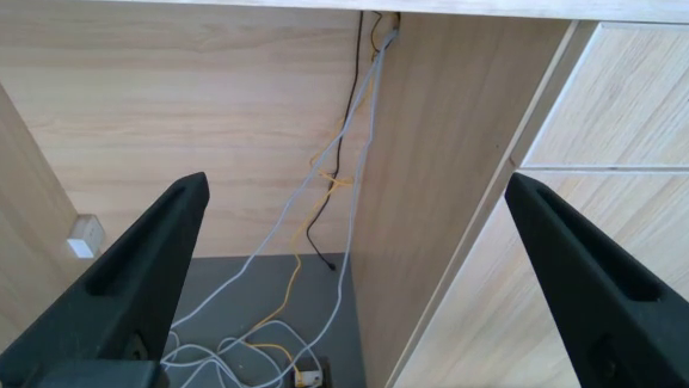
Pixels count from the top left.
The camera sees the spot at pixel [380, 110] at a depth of 78.7 centimeters.
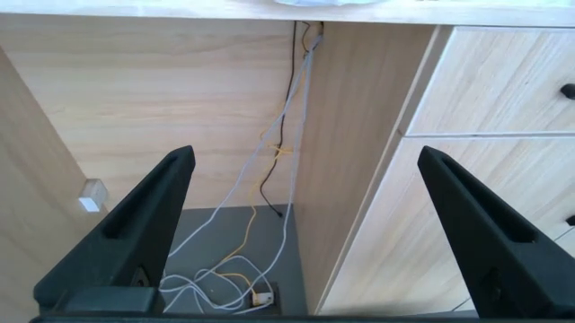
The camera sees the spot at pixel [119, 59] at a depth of 71.0 centimeters.
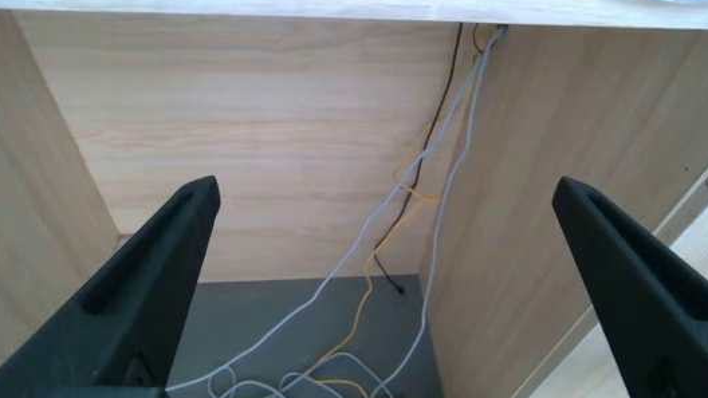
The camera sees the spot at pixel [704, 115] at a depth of 35.2 centimeters.
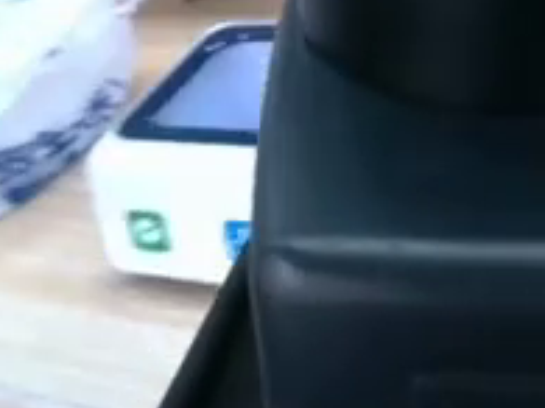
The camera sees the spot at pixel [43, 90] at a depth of 47.4 centimeters.
